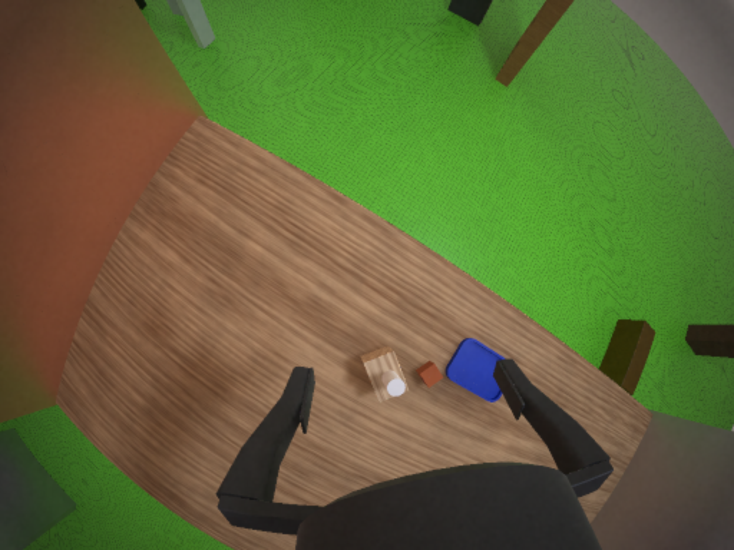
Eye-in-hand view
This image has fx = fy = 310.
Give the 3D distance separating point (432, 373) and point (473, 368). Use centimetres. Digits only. 8.4
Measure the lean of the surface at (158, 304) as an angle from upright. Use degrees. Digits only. 90
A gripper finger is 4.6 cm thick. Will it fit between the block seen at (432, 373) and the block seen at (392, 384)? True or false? False.
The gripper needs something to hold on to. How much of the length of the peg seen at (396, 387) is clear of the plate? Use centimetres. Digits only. 5.1
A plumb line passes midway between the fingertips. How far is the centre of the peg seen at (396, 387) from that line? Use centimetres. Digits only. 7.8
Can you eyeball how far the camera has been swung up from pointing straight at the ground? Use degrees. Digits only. 7
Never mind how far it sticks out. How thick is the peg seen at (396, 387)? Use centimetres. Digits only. 2.3
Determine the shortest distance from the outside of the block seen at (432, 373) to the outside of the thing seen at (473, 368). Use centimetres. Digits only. 1.2
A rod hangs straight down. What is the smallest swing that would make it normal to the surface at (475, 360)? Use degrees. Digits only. 0
